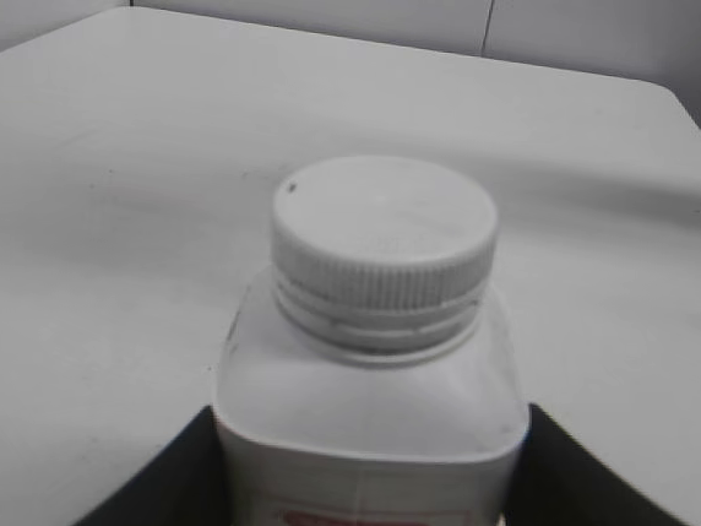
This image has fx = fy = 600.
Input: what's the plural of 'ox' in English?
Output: oxen
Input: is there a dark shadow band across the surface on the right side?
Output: Yes, a soft dark band runs across the surface on the right.
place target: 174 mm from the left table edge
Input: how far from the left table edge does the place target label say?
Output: 174 mm
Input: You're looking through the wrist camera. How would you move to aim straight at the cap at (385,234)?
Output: It needs 0.2 cm to the right and 4.7 cm up.
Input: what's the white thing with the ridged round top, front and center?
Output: It's a white plastic bottle with a screw cap.
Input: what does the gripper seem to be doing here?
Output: grasping a bottle
